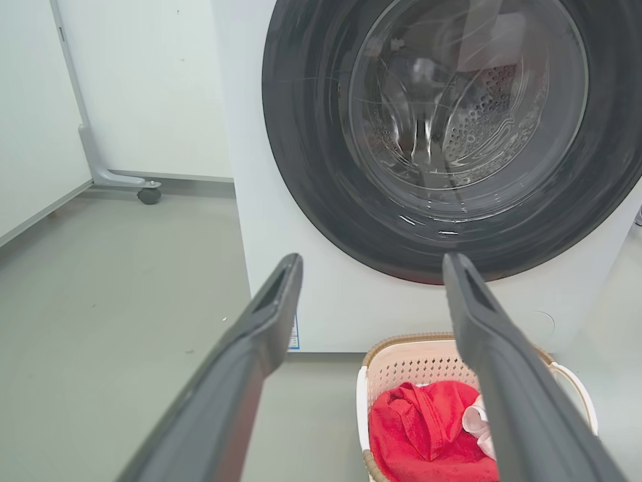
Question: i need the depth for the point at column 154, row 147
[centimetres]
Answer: 129.1

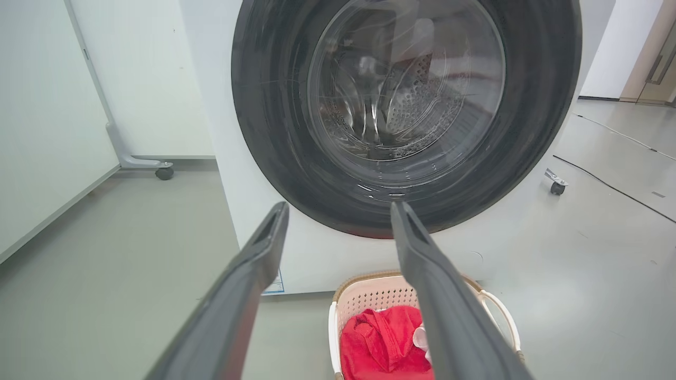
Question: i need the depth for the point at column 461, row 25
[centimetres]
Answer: 35.4

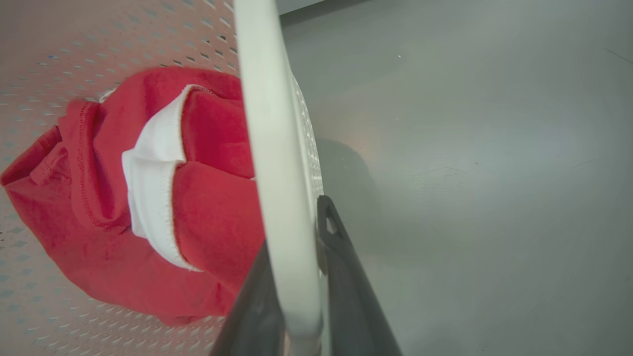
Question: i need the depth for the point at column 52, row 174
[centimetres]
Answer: 18.4

